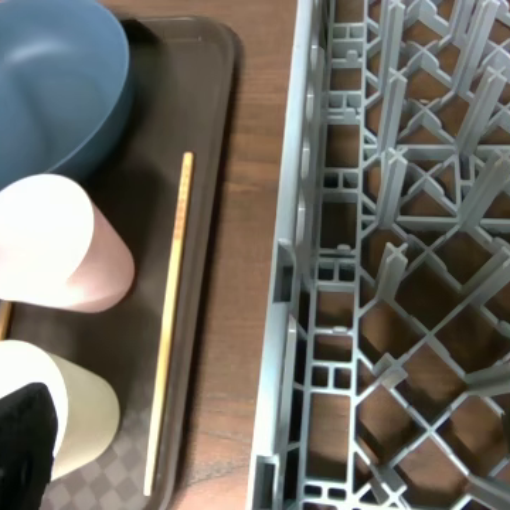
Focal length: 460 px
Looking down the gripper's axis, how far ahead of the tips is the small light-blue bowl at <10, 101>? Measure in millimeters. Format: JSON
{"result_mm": 350}
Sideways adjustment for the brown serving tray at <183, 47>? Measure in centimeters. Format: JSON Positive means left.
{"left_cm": 8.0}
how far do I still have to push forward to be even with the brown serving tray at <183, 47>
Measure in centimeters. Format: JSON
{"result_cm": 37.0}
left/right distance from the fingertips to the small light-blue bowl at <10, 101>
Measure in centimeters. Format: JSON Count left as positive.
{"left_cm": 23.4}
